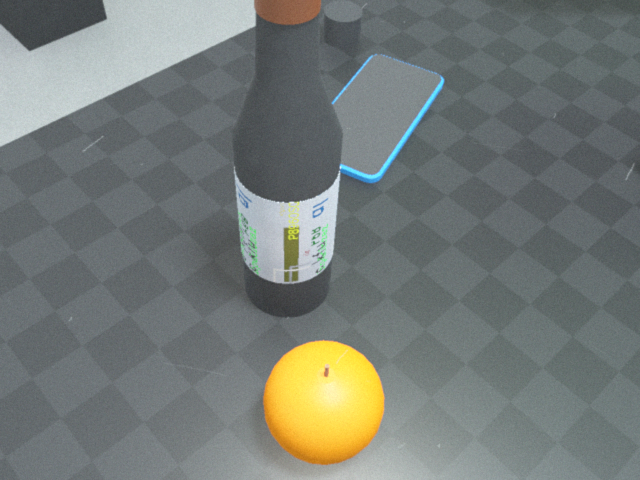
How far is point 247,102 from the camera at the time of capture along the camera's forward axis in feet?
1.091

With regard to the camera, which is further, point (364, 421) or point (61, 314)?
point (61, 314)

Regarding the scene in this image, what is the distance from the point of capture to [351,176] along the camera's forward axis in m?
0.529

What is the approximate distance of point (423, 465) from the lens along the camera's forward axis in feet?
1.263

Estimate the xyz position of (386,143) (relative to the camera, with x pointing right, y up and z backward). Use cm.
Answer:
(5.5, 8.0, -54.5)

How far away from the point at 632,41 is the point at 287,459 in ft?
1.791

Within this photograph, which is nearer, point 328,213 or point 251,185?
point 251,185

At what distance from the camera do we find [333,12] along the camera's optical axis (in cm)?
62.8

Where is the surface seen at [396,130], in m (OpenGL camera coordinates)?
(0.064, 0.092, -0.556)

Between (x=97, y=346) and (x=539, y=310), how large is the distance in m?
0.297

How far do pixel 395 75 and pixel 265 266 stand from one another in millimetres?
278

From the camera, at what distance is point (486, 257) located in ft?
1.588

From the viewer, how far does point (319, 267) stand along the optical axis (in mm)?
415

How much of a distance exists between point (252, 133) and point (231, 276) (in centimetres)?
15.6

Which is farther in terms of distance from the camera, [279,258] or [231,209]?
[231,209]

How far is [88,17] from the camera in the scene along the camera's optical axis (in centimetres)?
220.6

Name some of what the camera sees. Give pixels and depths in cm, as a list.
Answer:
- phone (381, 113): 56.9 cm
- cylinder (342, 24): 62.0 cm

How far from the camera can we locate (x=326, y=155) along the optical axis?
13.48 inches
